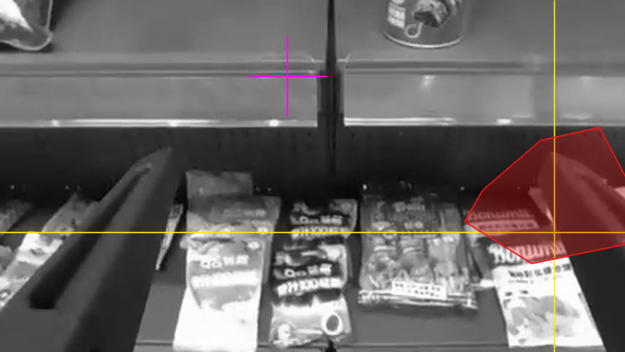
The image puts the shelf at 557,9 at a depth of 386mm.
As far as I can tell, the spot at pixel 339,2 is 416mm from the camera.
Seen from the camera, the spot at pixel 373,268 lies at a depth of 649mm.
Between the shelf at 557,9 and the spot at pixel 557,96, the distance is 115mm.
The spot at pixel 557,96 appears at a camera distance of 318mm.
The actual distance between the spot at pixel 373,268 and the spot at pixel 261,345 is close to 185mm.
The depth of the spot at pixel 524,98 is 318mm.
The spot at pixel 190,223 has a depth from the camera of 744mm.
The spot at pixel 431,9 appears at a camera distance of 327mm.
